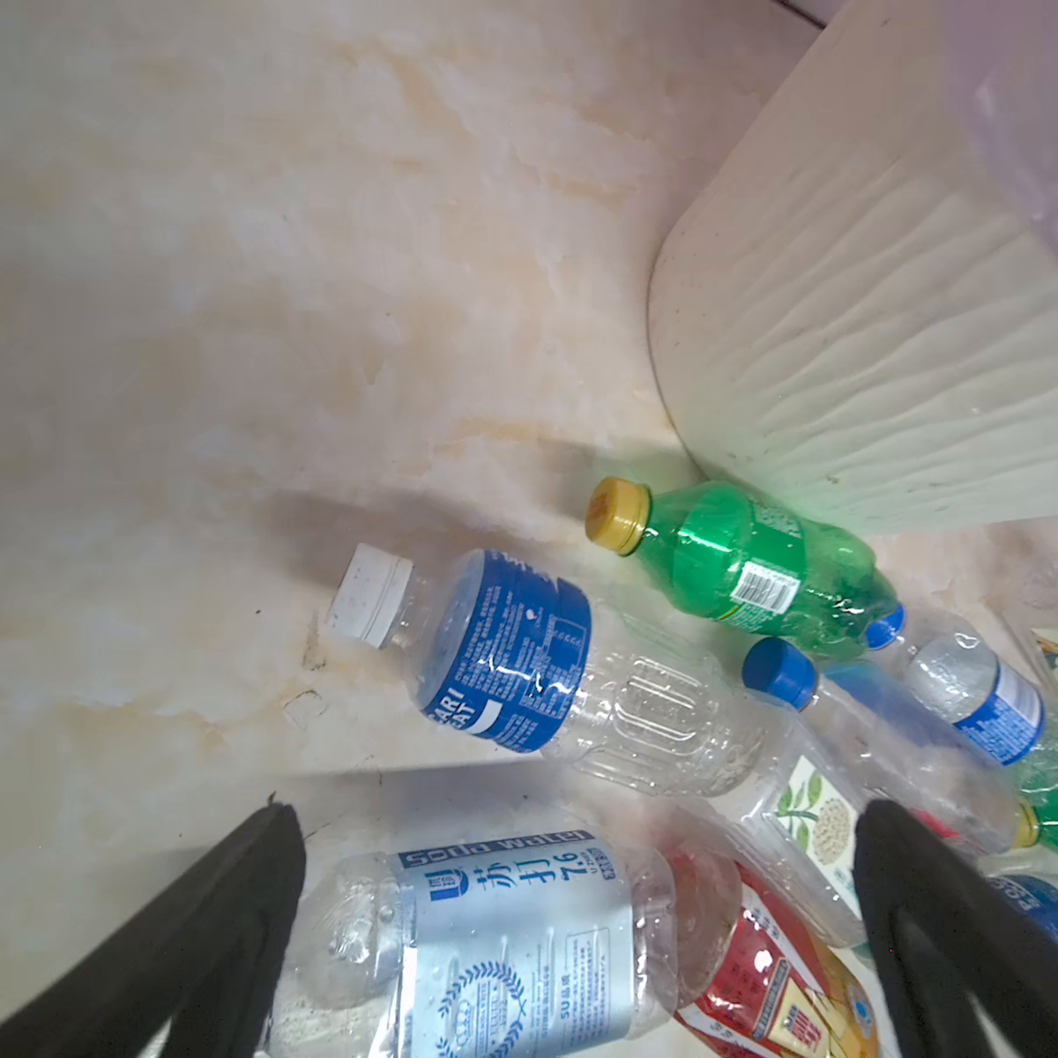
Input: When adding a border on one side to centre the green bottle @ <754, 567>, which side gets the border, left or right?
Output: right
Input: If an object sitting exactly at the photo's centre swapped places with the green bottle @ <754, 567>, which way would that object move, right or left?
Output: right
